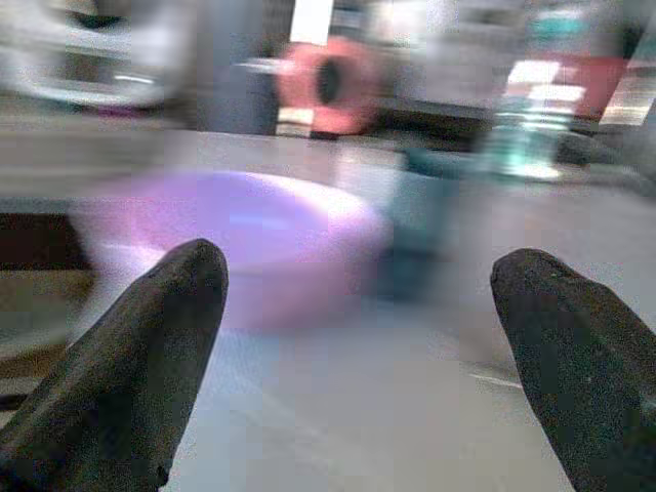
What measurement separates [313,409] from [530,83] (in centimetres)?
56.8

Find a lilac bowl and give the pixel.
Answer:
(231, 246)

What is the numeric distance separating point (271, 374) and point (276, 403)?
0.058 ft

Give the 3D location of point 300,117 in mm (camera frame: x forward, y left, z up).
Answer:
(709, 47, 212)

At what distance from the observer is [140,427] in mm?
63

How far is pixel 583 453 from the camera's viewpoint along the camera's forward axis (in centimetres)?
6.9

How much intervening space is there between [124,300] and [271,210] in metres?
0.219

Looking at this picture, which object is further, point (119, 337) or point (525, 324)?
point (525, 324)

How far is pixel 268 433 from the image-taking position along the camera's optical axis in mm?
164

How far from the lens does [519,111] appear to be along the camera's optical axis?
0.590m

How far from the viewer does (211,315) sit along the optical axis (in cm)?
9.2

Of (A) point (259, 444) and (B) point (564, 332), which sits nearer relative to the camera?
(B) point (564, 332)

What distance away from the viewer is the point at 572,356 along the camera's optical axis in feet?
0.234

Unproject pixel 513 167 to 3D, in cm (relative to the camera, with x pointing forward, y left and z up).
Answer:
(62.9, -28.0, 11.2)

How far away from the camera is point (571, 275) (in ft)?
0.268

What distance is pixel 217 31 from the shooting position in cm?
86.5

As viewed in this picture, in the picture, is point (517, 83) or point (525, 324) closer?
point (525, 324)

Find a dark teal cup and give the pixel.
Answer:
(420,221)

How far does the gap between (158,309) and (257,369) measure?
0.136 m
